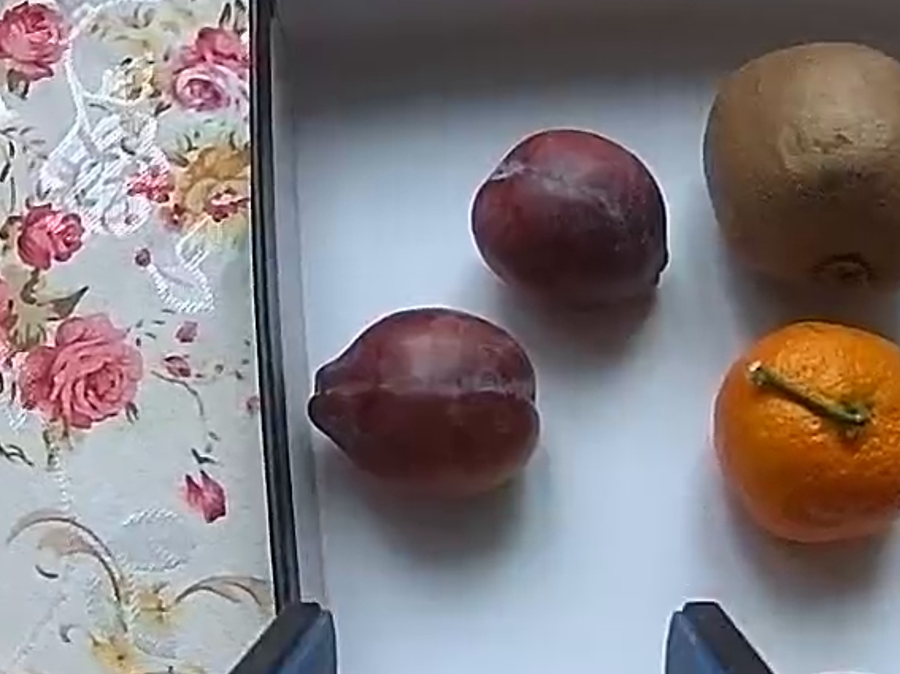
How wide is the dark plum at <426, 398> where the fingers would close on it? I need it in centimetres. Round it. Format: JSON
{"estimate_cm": 4}
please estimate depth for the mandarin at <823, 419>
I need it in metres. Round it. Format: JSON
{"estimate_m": 0.21}
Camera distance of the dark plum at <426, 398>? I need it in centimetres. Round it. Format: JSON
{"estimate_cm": 21}
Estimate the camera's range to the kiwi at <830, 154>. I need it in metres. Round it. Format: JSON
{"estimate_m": 0.21}
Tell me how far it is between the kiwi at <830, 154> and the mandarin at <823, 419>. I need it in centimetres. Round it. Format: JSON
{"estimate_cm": 5}
